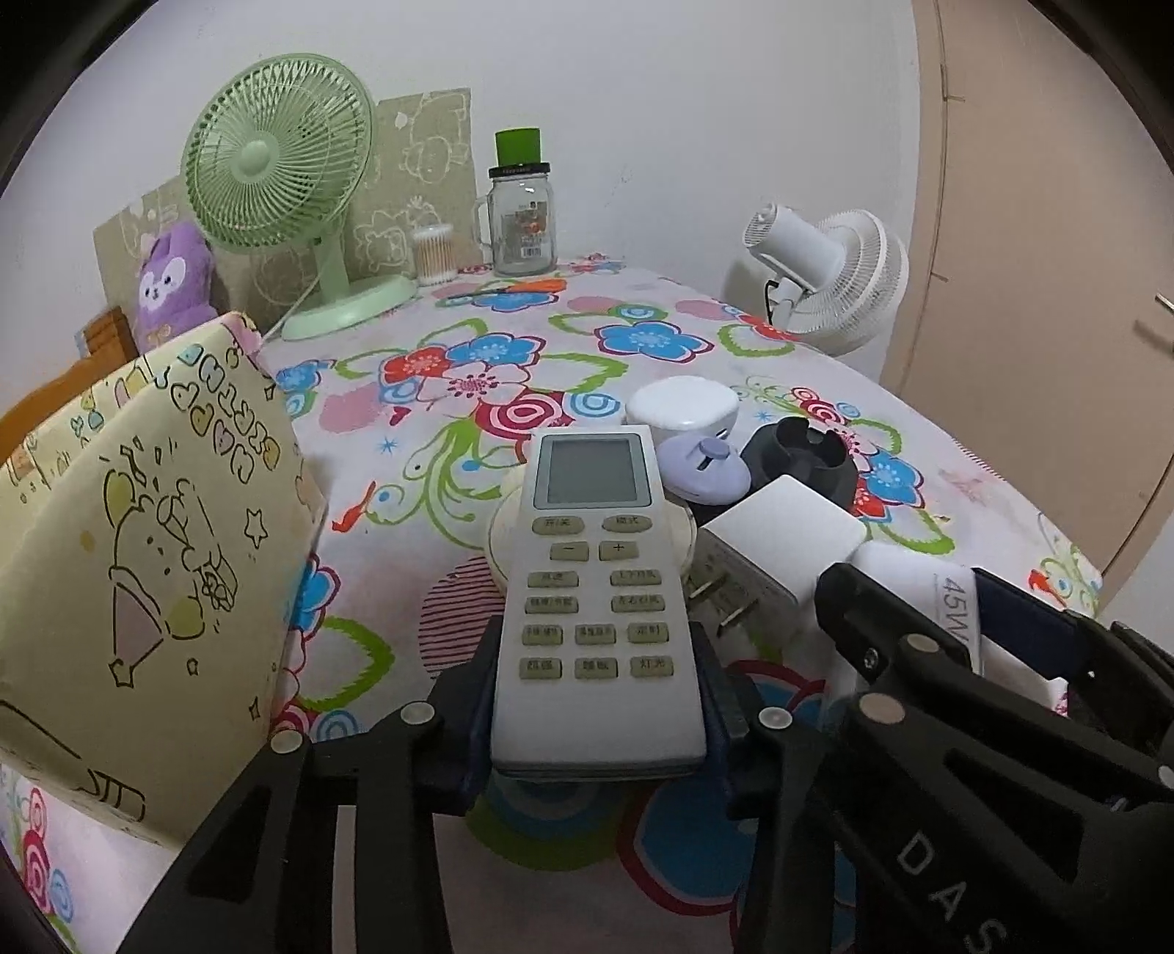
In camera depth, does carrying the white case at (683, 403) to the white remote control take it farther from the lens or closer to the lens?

closer

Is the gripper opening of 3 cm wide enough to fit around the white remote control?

No.

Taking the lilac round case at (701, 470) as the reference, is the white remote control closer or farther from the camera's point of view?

closer

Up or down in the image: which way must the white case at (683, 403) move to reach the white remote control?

down

